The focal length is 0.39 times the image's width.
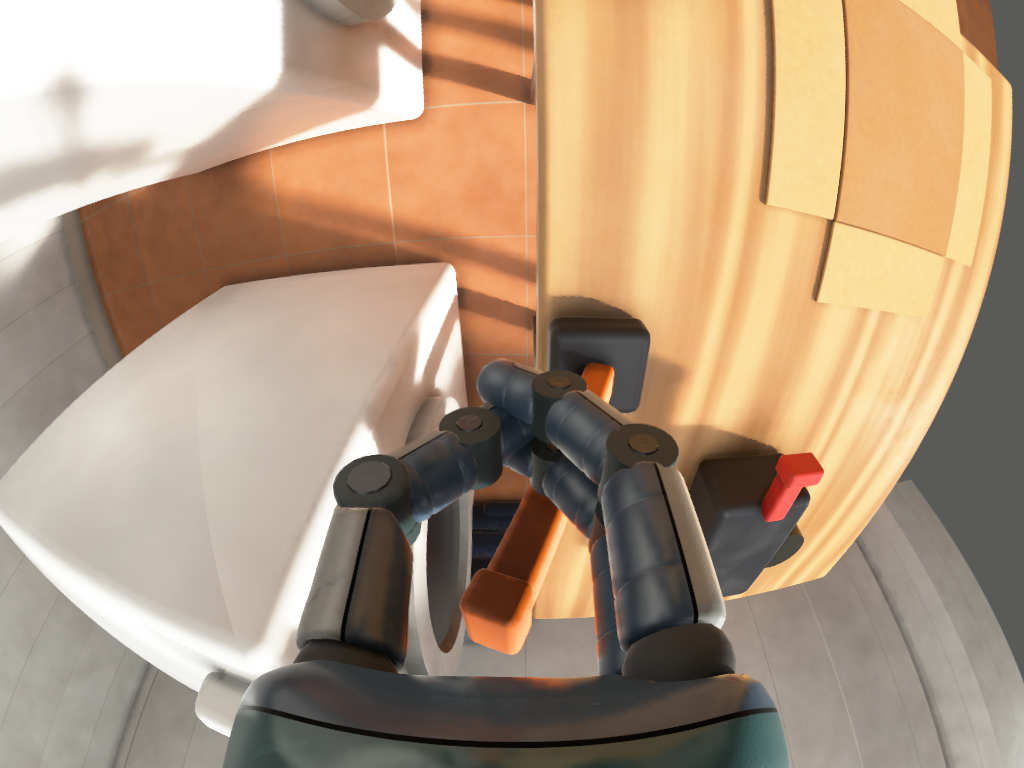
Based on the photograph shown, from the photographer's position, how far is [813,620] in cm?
110.4

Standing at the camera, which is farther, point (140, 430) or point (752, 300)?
point (140, 430)

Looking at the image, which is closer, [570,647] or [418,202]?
[418,202]

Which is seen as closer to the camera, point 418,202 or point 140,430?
point 140,430

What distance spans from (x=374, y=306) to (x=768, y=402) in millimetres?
597

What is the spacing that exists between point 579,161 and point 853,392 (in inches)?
9.95

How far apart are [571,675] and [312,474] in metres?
1.262

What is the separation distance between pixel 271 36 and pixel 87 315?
1.489 m

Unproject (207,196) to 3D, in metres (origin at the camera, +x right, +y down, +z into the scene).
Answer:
(-0.802, -0.494, 0.761)

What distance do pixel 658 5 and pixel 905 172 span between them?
6.90 inches

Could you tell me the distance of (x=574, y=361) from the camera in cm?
19.0

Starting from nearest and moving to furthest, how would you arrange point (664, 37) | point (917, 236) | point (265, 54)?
point (664, 37) → point (917, 236) → point (265, 54)

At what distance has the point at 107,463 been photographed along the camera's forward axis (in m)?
0.301

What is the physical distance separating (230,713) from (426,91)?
38.57 inches

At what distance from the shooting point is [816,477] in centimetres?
17.3

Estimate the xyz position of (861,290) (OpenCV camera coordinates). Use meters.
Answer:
(0.216, -0.058, 0.177)

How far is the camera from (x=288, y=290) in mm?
768

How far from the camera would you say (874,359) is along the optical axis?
0.205 m

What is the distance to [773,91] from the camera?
0.416 feet

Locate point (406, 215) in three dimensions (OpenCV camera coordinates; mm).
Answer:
(-235, -376, 821)

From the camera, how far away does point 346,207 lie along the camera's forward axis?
0.806 metres

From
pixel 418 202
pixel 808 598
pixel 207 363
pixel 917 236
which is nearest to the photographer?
pixel 917 236

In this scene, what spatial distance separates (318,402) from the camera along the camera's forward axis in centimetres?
40.8
